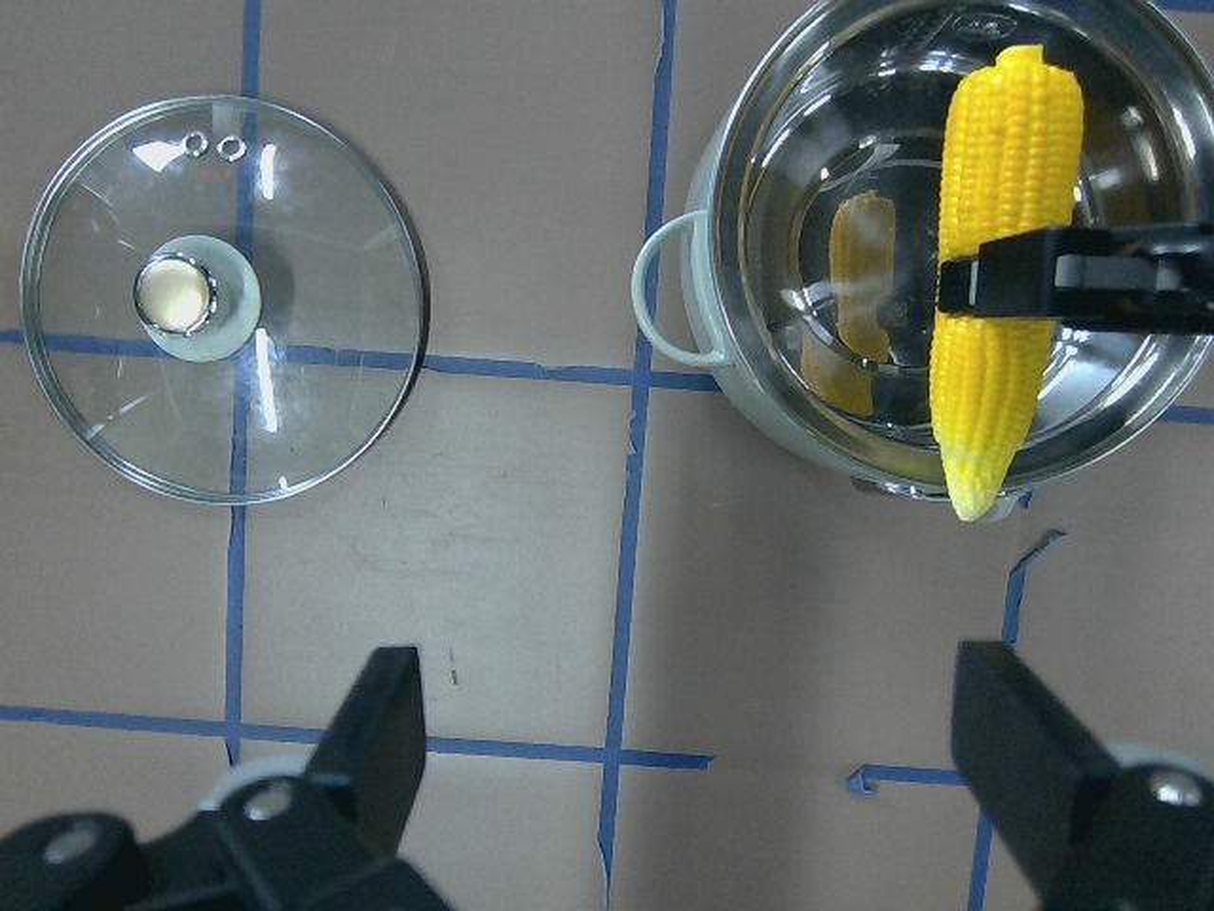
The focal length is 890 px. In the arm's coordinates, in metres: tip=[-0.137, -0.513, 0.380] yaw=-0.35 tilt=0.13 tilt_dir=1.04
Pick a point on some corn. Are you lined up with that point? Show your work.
Corn: pixel (1013, 137)
Going straight down, the gripper lands at: (642, 468)
Offset right in the image ≈ 0.135 m
Offset up in the image ≈ 0.140 m
Image right, in the arm's axes = (cos(yaw), sin(yaw)) = (cos(-0.35), sin(-0.35)) = (0.939, -0.343)
Image up, in the arm's axes = (-sin(yaw), cos(yaw)) = (0.343, 0.939)
Move = offset right · image right + offset up · image up = 0.135 · (0.939, -0.343) + 0.140 · (0.343, 0.939) = (0.175, 0.085) m
New position = tip + move = (-0.137, -0.513) + (0.175, 0.085) = (0.038, -0.428) m
Length of the move = √(0.175² + 0.085²) = 0.195 m
Lined up (within 0.02 m)? 0.195 ≥ 0.02, so no
